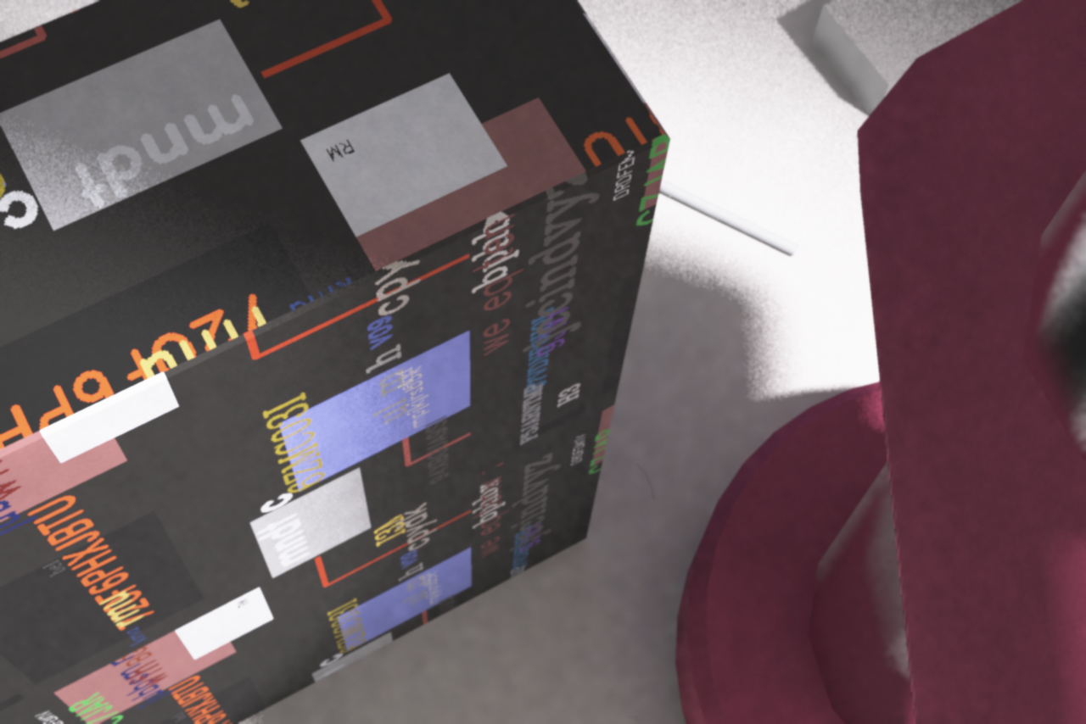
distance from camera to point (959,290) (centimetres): 26
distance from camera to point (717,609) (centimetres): 41
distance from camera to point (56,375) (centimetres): 24
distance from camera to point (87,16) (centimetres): 26
